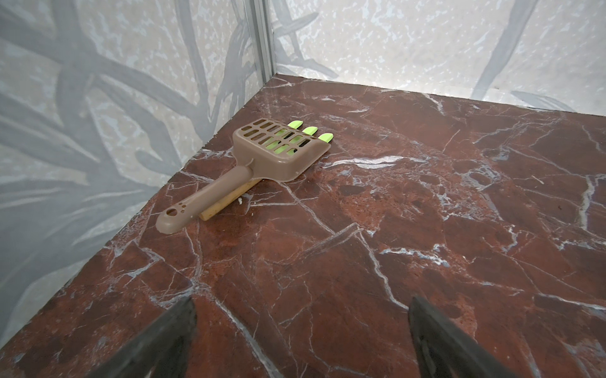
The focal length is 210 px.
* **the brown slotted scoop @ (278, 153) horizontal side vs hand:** Left
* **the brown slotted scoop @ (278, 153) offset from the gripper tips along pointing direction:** 14.3 cm
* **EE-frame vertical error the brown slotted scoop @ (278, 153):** Up 2.1 cm
